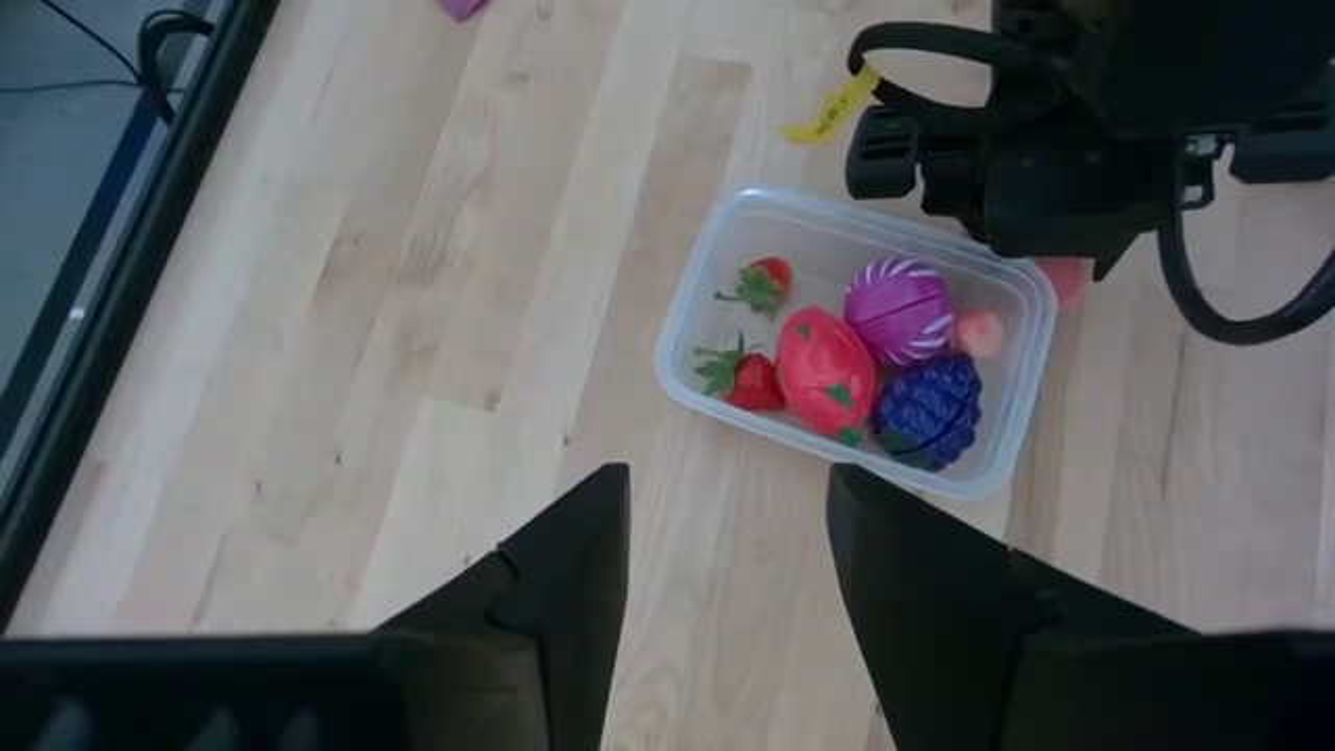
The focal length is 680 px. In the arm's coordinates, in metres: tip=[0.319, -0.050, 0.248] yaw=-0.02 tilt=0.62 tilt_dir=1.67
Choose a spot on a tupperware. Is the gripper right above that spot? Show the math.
Tupperware: at (699, 343)
Going straight down, the gripper lands at: (737, 546)
Gap right in the image ≈ -0.018 m
Gap up in the image ≈ 0.113 m
Image right, in the arm's axes = (cos(yaw), sin(yaw)) = (cos(-0.02), sin(-0.02)) = (1.000, -0.020)
Image up, in the arm's axes = (-sin(yaw), cos(yaw)) = (0.020, 1.000)
Move = gap right * image right + gap up * image up = -0.018 * (1.000, -0.020) + 0.113 * (0.020, 1.000) = (-0.016, 0.113) m
Goal = tip + move = (0.319, -0.050) + (-0.016, 0.113) = (0.303, 0.063) m
Length of the move = sqrt((-0.016)^2 + 0.113^2) = 0.114 m
Lined up (within 0.02 m)? 0.114 >= 0.02, so no
